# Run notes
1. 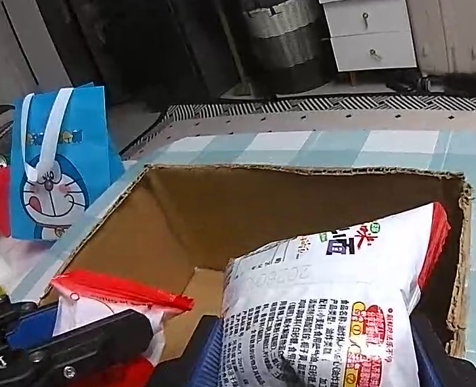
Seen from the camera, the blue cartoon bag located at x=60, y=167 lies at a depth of 0.68 m.
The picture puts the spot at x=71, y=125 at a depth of 0.66 m.
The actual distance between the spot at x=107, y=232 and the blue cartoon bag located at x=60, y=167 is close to 0.46 m.
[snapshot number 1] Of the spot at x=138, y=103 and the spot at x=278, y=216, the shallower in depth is the spot at x=278, y=216.
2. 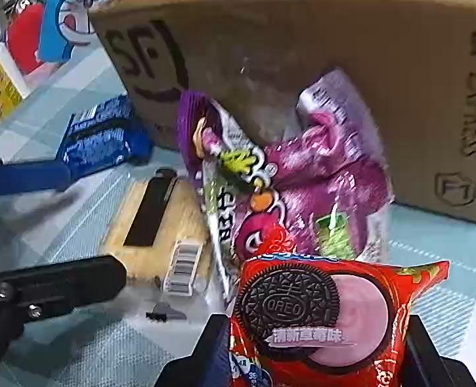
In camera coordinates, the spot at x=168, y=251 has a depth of 0.20 m.
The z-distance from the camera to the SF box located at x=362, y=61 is 0.15 m.
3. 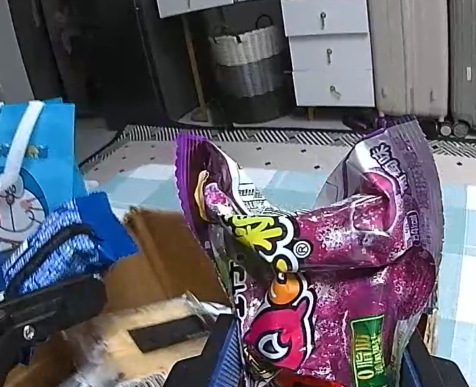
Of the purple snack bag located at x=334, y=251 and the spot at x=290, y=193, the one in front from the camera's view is the purple snack bag located at x=334, y=251.
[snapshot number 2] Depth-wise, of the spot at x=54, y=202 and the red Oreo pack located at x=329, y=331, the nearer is the red Oreo pack located at x=329, y=331.
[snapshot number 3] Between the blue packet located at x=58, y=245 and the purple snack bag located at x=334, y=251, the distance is 0.14 m.
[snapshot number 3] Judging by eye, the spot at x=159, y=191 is 0.60 m from the camera.
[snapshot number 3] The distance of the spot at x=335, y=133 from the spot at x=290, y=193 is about 1.56 m.
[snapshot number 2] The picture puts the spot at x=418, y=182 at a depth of 0.18 m.
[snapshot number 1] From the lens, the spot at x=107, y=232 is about 0.29 m away.
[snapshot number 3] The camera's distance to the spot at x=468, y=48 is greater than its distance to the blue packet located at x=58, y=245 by 1.28 m.
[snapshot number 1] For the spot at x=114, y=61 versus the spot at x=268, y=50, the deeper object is the spot at x=114, y=61.
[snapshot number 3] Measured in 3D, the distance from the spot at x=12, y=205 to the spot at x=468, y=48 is 1.74 m.
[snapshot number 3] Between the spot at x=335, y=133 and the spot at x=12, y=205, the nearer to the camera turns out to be the spot at x=12, y=205.
